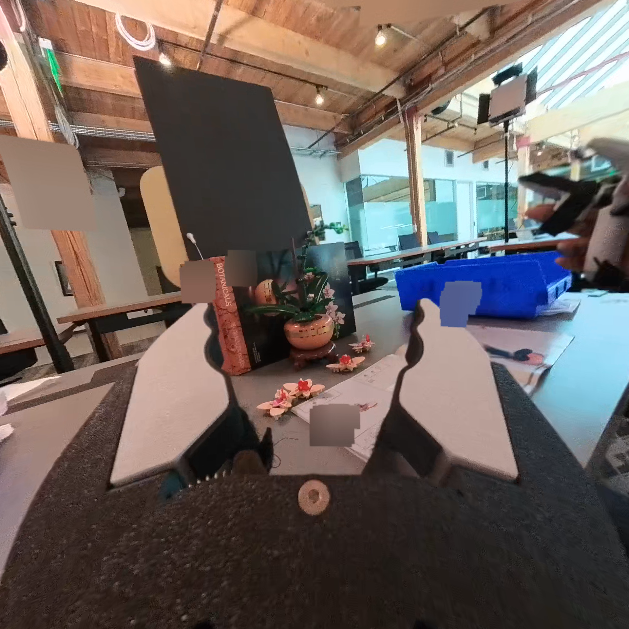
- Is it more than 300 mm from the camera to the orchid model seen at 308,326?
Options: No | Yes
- Yes
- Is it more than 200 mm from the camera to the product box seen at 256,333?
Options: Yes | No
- Yes
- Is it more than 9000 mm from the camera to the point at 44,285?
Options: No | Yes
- No
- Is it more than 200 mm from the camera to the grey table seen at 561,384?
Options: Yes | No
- Yes
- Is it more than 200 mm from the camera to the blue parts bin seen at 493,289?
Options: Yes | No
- Yes
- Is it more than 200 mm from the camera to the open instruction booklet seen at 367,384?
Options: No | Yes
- Yes
